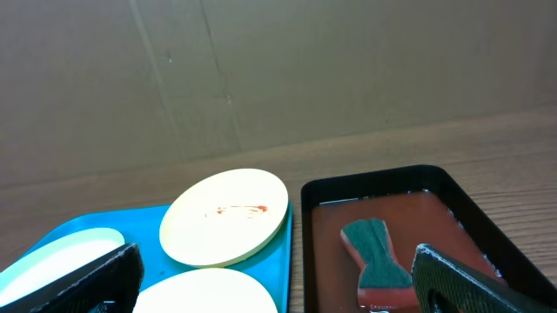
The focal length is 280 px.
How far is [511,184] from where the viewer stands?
371 millimetres

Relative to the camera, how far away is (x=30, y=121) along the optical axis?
2.235 ft

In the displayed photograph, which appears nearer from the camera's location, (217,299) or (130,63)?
(217,299)

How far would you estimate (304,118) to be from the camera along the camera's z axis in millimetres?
614

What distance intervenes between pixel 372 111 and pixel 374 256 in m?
0.386

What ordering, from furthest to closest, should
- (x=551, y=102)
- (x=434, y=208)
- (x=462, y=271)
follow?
(x=551, y=102)
(x=434, y=208)
(x=462, y=271)

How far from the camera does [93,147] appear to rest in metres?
0.696

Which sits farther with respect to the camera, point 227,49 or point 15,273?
point 227,49

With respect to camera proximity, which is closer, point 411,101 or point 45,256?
point 45,256

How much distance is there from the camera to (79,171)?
28.72 inches

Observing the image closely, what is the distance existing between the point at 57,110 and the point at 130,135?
0.599ft

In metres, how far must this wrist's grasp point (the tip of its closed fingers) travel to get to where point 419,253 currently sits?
0.047

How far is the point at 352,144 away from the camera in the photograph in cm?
57.5

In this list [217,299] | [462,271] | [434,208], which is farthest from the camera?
[434,208]

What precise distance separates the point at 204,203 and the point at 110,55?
40.7 centimetres

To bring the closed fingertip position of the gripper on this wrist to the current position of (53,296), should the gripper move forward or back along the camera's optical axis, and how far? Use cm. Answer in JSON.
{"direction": "back", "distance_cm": 3.5}

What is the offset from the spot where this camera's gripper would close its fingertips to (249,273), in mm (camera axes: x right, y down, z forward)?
(-30, 101, 229)

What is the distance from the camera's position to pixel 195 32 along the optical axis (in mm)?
562

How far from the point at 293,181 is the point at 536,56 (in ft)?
1.674

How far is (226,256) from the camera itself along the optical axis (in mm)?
344

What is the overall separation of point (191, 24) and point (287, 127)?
284 mm

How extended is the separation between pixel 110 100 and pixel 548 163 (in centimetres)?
81.3

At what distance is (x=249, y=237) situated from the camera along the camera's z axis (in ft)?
1.203

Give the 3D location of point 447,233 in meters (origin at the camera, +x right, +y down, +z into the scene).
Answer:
(0.193, 0.088, 0.315)

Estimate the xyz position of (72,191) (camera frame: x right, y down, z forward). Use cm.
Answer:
(-47.2, 8.5, 65.0)

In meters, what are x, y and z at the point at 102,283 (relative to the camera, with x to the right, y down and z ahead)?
(-0.046, 0.034, 0.074)

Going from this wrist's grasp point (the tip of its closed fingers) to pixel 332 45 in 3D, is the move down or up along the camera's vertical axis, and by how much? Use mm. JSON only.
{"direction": "up", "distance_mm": 249}
